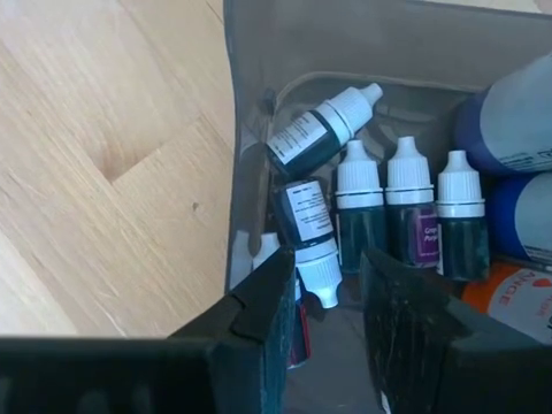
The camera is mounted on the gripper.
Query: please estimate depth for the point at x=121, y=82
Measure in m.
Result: 0.15 meters
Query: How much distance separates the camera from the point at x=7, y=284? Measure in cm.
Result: 16 centimeters
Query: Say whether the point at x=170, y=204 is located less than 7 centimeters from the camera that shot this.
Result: No
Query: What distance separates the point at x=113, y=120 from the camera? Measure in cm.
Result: 15 centimeters
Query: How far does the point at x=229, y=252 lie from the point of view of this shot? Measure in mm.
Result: 154 millimeters
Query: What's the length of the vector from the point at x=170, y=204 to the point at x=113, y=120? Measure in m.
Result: 0.04 meters
